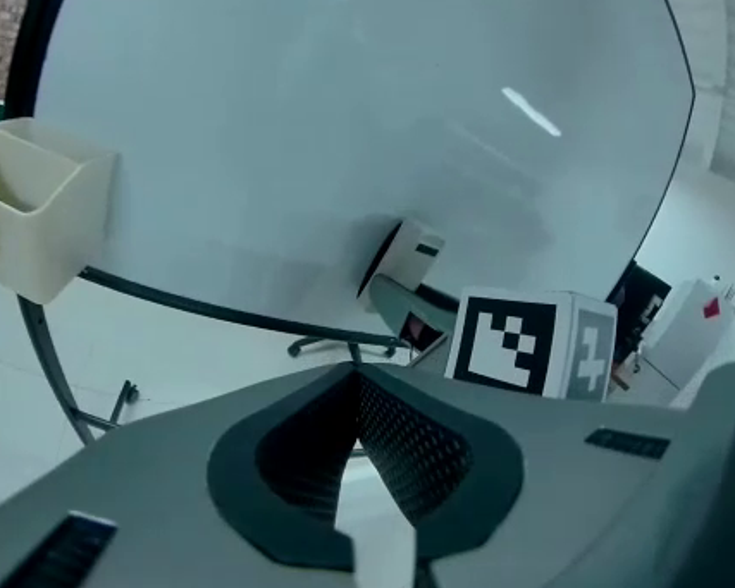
How far is pixel (219, 275) from where the picture was taken? I need it in inches.
Answer:
10.3 inches
From the camera, how far is pixel (302, 81)? I need it in inches.
Answer:
6.6 inches
Judging by depth only, is pixel (518, 11) nearer to the viewer than pixel (584, 121)? Yes or no?
Answer:
yes
Quick one: depth of pixel (190, 202)? I need it in inches.
Answer:
8.0 inches
Give the depth of pixel (484, 361) relative to the camera. I need it in inches.
Answer:
6.1 inches
Now find how far pixel (219, 275) is from pixel (518, 11). I need it in inches.
Answer:
17.7 inches
Taking depth into account, what's the distance between pixel (484, 361) and pixel (584, 121)? I need it in inches.
Answer:
15.3 inches
Camera distance of pixel (200, 38)? I need it in inches.
Answer:
4.7 inches
